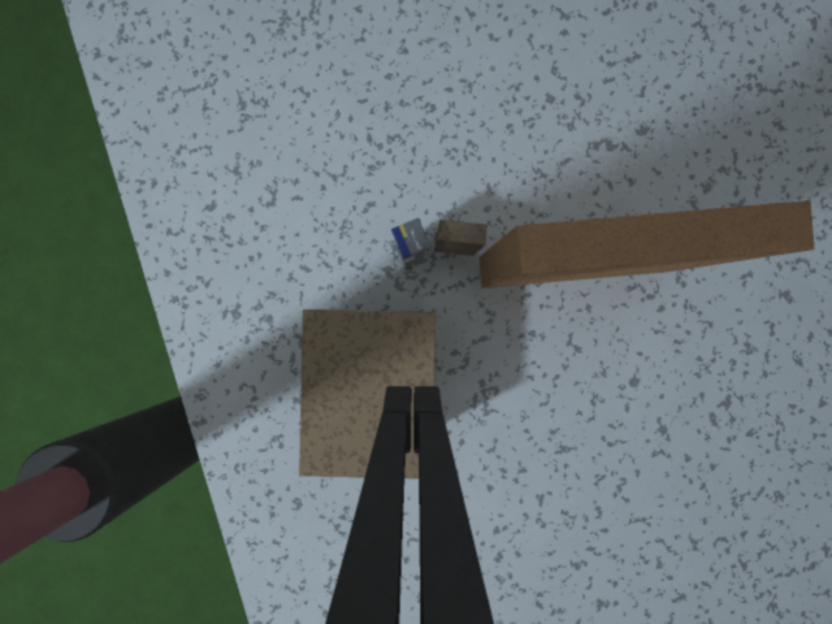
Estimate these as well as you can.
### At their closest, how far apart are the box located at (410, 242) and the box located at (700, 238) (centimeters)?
4.8

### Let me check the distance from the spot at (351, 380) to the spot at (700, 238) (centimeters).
23.0

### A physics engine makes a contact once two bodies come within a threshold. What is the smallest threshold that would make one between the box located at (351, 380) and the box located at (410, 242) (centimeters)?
3.8

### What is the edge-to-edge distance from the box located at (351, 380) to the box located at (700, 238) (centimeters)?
5.3

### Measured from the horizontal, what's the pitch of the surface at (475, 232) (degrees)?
0

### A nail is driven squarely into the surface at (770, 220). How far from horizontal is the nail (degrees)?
90

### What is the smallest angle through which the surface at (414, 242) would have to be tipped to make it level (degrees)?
0

